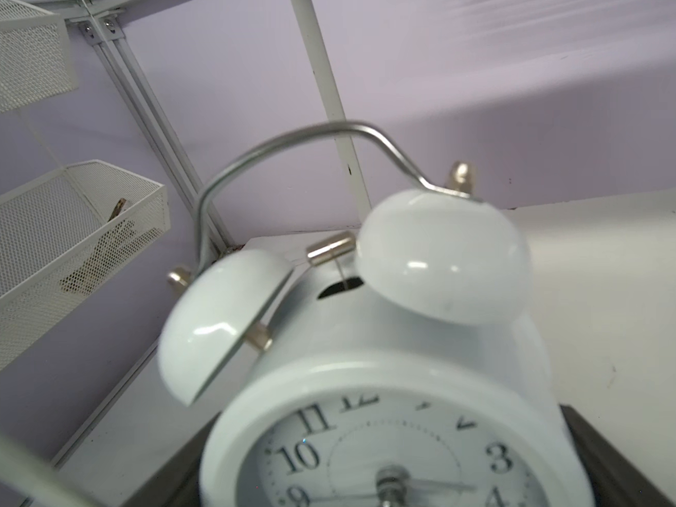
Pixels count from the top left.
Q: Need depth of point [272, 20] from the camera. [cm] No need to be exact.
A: 45 cm
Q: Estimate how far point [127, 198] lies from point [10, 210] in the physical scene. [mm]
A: 106 mm
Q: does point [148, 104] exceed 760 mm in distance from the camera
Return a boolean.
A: false
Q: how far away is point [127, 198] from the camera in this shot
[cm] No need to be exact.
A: 47 cm
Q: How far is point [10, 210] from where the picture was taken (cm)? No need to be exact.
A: 44 cm
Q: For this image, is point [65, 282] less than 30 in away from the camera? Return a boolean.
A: true
